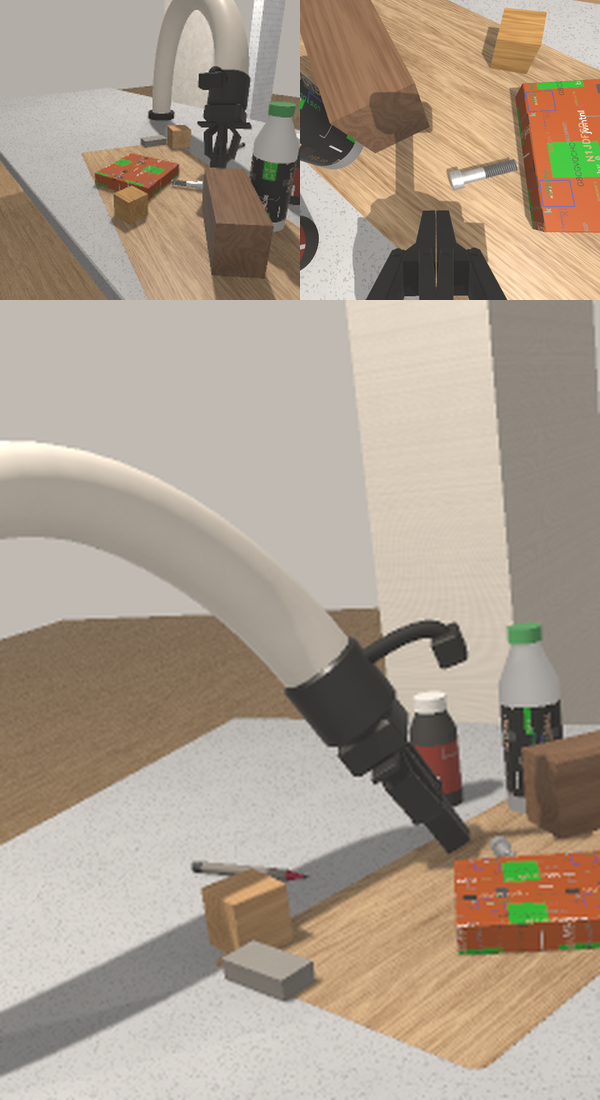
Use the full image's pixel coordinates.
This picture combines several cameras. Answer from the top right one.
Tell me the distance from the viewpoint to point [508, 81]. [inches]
7.5 in
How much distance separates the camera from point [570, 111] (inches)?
6.1 in
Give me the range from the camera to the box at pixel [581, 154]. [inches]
5.7 in
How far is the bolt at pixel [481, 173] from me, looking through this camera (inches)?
6.0 in
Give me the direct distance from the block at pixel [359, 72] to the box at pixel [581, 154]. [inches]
6.4 in
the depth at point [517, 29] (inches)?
6.5 in
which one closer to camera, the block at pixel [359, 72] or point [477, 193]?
The block at pixel [359, 72]
